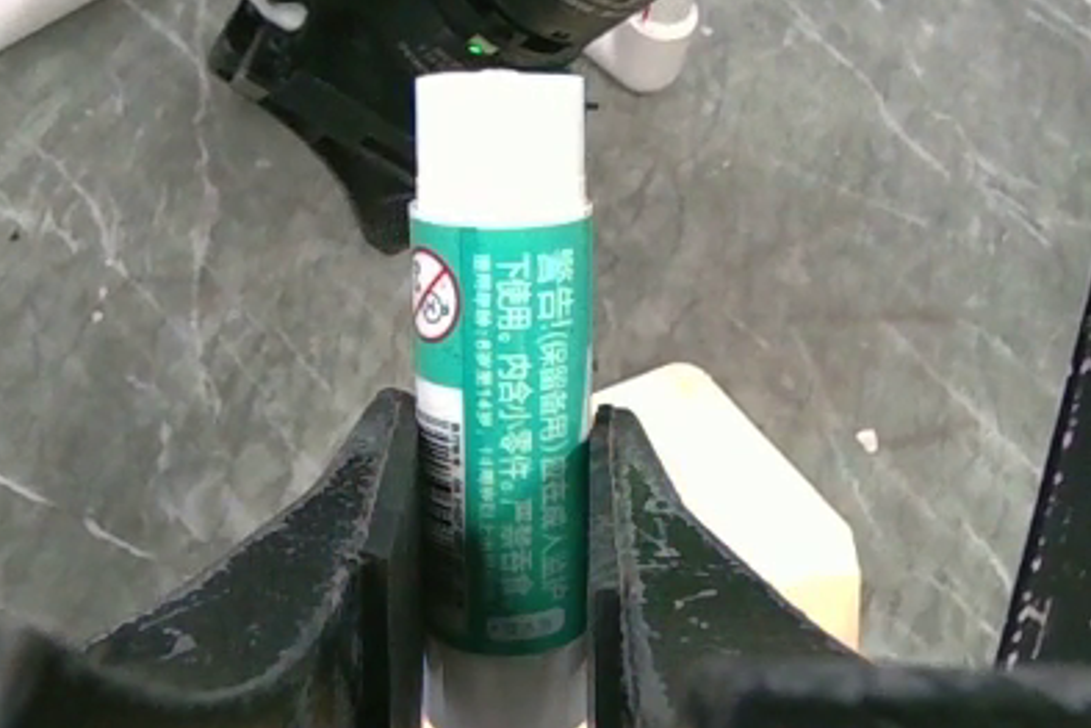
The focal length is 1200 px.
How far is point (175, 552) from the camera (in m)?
0.414
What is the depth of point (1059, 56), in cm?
62.2
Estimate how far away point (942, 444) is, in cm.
49.2
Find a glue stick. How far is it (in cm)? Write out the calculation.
Position in the image: (499, 123)
Endpoints: (419, 411), (585, 411)
Apparent size = 585 − 419 = 166 px
True size ≈ 1.7 cm
Distance from the camera = focal length × true size ÷ apparent size = 1200 × 1.7 ÷ 166 = 12.3 cm
